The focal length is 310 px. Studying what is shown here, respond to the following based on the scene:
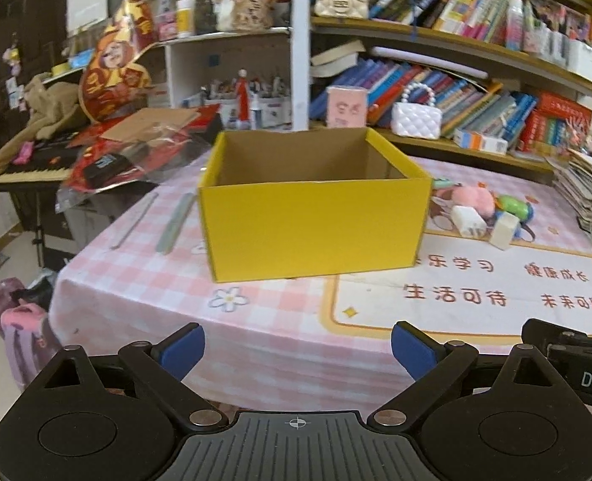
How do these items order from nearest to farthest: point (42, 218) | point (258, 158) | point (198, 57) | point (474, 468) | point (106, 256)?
1. point (474, 468)
2. point (106, 256)
3. point (258, 158)
4. point (198, 57)
5. point (42, 218)

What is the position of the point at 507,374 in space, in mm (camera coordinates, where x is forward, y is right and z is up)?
(66, 58, -37)

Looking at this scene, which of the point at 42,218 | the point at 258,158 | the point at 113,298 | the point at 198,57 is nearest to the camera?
the point at 113,298

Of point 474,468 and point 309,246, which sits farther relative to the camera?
point 309,246

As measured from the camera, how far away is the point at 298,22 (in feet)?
1.985

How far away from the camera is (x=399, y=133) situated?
28.06 inches

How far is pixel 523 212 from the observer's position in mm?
442

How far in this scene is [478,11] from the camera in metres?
0.537

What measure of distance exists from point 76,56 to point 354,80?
41.30 inches

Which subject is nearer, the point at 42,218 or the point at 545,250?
the point at 545,250

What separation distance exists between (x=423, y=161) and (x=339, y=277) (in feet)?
1.594

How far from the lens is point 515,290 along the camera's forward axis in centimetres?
32.4

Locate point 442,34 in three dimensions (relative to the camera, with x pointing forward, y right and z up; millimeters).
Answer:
(559, 337, 483)

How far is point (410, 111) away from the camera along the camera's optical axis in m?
0.685

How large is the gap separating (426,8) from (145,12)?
80.3 cm

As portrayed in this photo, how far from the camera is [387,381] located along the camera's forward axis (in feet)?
0.901

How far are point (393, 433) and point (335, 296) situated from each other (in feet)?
0.900

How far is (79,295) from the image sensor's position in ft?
1.129

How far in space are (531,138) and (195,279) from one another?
0.910 meters

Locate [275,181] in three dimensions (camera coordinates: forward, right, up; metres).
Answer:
(0.502, -0.033, 0.095)

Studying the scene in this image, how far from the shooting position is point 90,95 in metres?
0.731

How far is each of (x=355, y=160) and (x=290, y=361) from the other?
33.6cm
